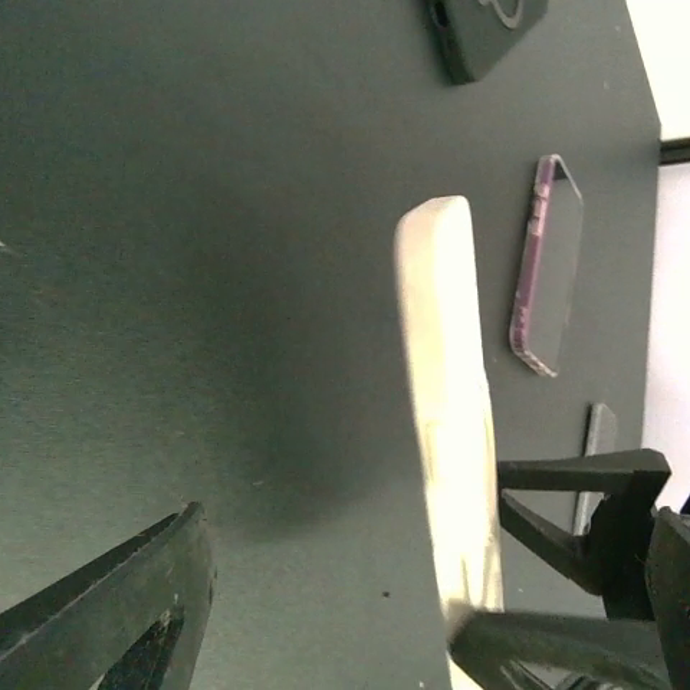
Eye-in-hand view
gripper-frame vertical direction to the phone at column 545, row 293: down
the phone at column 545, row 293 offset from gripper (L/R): right: 7.7cm
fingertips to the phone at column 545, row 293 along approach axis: 29.6cm
